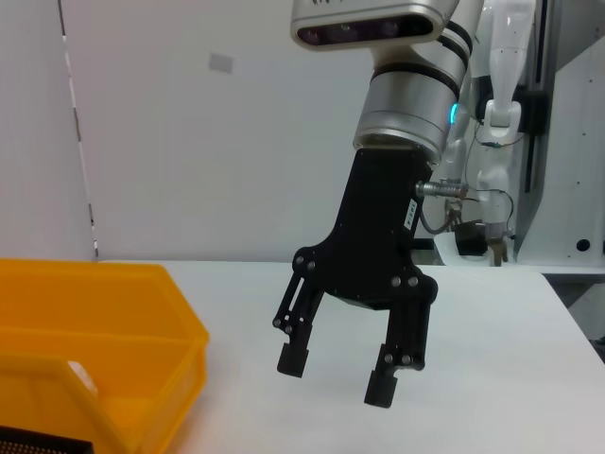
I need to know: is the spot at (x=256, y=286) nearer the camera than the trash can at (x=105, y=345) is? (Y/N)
N
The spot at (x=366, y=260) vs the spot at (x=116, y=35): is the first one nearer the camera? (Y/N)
Y
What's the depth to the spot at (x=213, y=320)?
~62.3 centimeters
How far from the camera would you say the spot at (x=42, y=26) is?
~68.1 centimeters
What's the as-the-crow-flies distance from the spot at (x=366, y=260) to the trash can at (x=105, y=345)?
~24.6 centimeters
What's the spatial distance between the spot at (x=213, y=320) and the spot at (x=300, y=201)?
~22.2 centimeters
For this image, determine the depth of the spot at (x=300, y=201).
~77.1 centimeters
